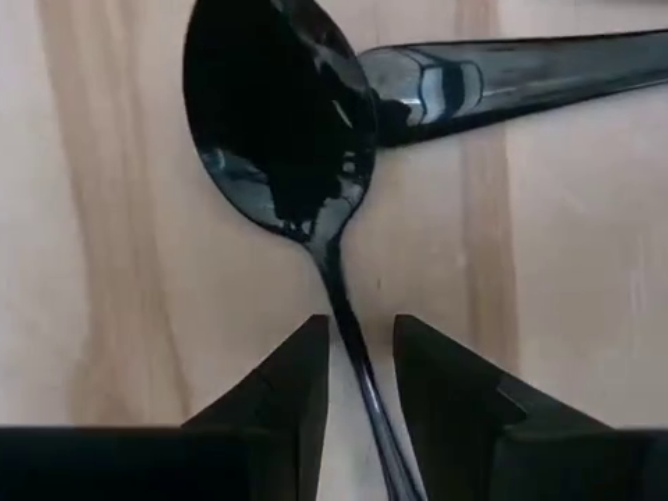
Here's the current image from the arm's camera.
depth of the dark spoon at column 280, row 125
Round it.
Around 10 cm.
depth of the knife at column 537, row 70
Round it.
Around 10 cm.
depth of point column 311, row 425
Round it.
Around 7 cm.
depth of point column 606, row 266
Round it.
Around 11 cm.
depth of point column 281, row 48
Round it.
Around 10 cm.
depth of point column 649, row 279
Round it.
Around 11 cm.
